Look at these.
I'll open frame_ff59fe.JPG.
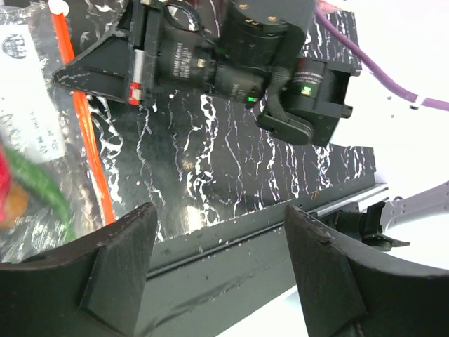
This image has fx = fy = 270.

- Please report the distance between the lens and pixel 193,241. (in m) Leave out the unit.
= 0.400
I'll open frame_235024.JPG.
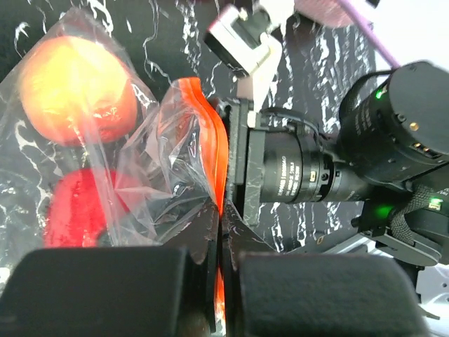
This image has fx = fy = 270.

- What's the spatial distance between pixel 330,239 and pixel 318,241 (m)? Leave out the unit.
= 0.040
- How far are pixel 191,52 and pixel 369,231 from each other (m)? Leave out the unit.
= 0.260
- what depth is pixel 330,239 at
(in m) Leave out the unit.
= 0.511
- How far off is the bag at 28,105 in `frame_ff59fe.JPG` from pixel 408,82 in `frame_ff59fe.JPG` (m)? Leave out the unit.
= 0.851
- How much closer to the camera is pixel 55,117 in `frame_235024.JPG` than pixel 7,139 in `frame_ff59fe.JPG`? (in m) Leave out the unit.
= 0.080
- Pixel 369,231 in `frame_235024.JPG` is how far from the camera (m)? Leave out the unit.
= 0.212
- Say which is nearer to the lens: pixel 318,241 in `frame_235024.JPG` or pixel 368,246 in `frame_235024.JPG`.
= pixel 318,241 in `frame_235024.JPG`
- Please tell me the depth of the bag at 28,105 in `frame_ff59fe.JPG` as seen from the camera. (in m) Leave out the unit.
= 0.283
